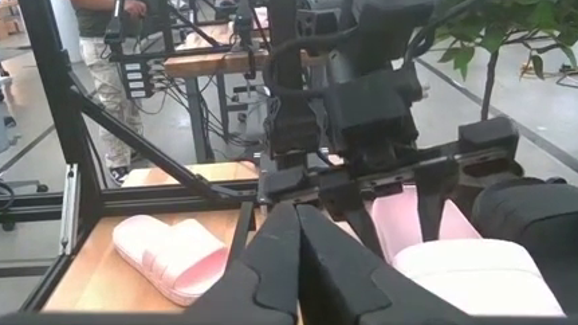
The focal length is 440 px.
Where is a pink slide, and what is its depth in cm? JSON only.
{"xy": [177, 254], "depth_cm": 58.1}
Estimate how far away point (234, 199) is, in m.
0.751
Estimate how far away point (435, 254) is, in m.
0.286
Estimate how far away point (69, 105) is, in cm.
69.3
